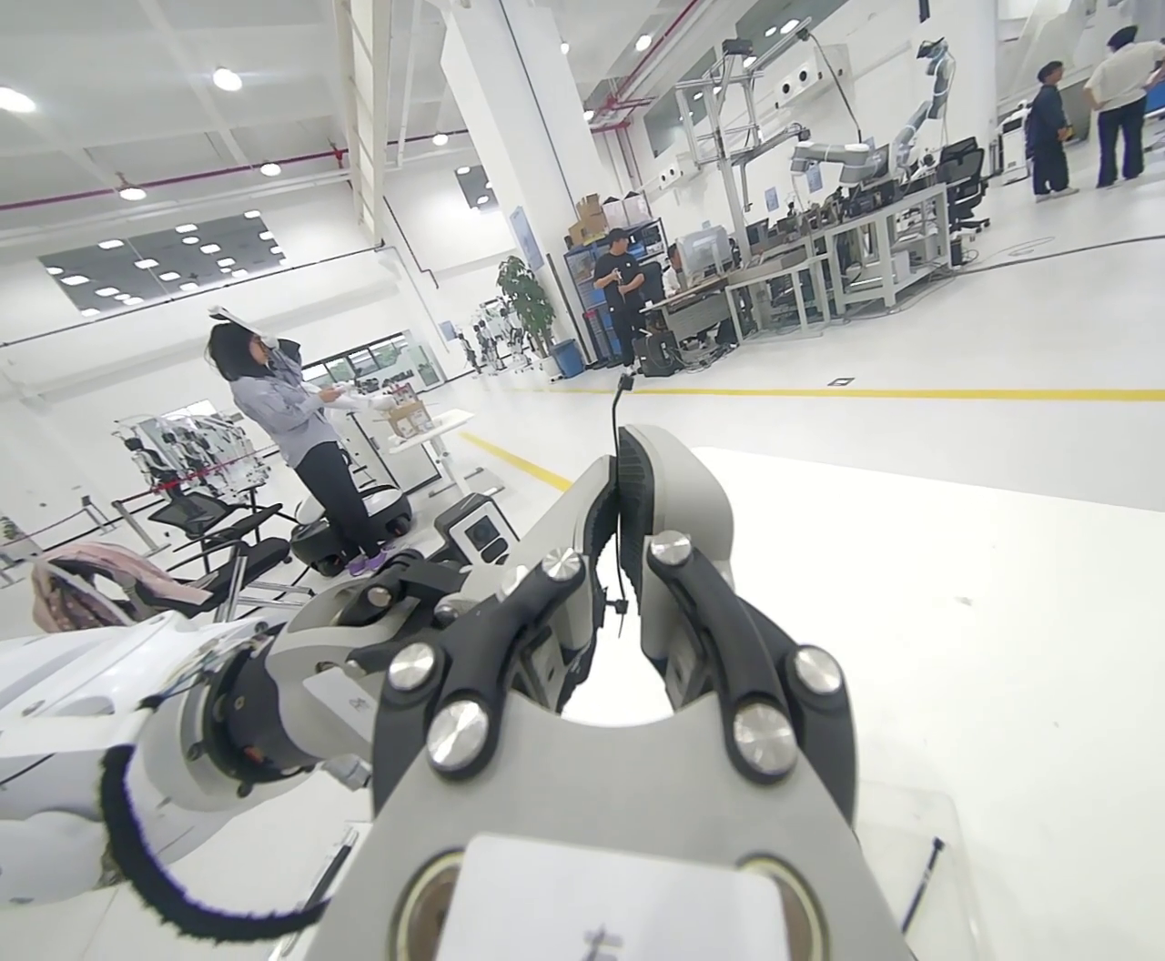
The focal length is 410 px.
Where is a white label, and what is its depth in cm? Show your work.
Pixel: (528, 899)
Edge pixels: (454, 897), (779, 897)
Apparent span = 779 - 454 = 325 px
Actual span ≈ 3.5 cm
Depth = focal length × actual span / apparent span = 410 × 3.5 / 325 = 4.4 cm
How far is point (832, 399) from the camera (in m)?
2.454
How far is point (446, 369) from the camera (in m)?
6.680
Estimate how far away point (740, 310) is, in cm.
433.3
